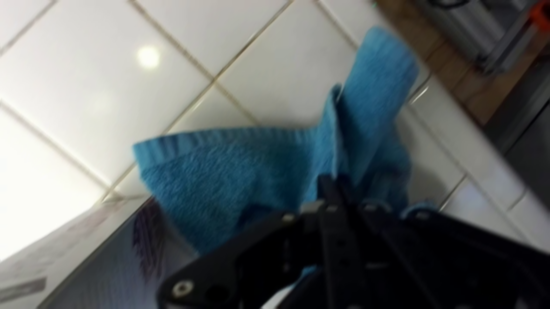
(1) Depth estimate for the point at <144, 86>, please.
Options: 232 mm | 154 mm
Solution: 232 mm
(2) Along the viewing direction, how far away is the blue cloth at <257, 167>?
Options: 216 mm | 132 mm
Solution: 216 mm
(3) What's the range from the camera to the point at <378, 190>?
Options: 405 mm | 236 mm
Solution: 236 mm
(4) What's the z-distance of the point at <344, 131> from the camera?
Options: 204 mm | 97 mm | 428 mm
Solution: 204 mm
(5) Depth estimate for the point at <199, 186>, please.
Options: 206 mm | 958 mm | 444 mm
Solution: 206 mm
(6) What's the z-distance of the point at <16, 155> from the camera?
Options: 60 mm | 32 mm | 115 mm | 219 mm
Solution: 219 mm
